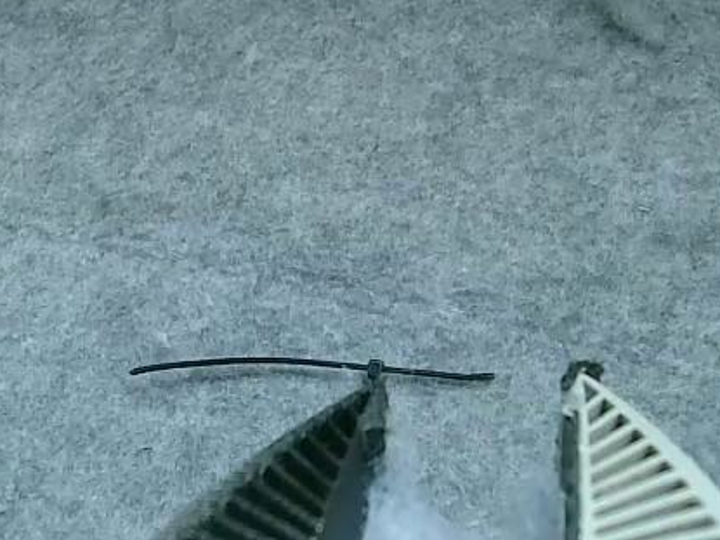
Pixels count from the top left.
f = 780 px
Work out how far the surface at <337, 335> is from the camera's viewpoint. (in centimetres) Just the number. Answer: 23.8
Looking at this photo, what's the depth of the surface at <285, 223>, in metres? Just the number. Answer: 0.258
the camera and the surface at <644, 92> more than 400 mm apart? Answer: No.
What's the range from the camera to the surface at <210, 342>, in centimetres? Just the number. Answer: 24.7
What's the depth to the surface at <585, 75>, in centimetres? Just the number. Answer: 25.2
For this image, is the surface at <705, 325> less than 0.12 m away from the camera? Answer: No.
